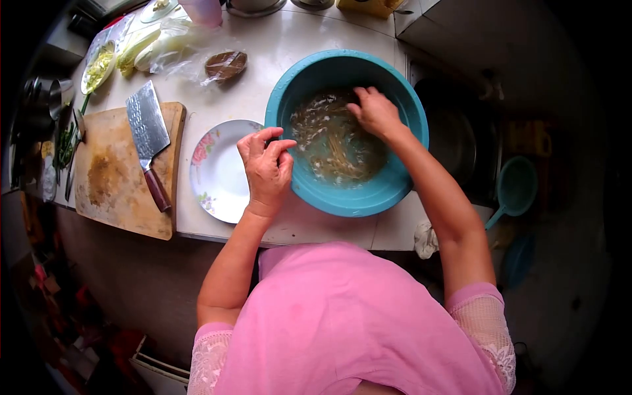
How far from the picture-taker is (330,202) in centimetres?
32.4

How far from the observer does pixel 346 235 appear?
1.614ft

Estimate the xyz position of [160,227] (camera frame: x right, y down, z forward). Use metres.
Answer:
(-0.354, 0.051, 0.380)

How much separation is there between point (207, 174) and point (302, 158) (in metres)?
0.200

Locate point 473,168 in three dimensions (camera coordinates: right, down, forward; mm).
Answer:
(658, -151, 621)

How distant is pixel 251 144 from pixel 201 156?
6.76 inches

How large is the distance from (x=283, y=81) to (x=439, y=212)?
30.6 cm

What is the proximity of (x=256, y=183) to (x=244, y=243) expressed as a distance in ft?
0.299

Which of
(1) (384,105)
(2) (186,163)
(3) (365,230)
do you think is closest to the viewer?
(1) (384,105)

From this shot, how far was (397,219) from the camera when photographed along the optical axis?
49.0 cm

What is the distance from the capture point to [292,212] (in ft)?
1.450

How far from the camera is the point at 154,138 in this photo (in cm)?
33.1

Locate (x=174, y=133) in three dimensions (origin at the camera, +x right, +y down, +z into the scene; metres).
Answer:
(-0.291, -0.155, 0.340)

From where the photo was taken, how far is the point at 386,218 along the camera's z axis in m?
0.486

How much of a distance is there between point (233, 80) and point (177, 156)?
209mm

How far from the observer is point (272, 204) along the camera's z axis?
28.5 cm

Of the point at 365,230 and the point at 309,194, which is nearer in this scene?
the point at 309,194

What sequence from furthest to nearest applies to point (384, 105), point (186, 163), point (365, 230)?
point (365, 230) > point (186, 163) > point (384, 105)

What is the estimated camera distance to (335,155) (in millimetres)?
403

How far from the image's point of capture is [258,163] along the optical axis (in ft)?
0.861

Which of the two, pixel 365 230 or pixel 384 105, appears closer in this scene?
pixel 384 105

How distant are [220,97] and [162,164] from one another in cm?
19.5

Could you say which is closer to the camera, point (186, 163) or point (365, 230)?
point (186, 163)
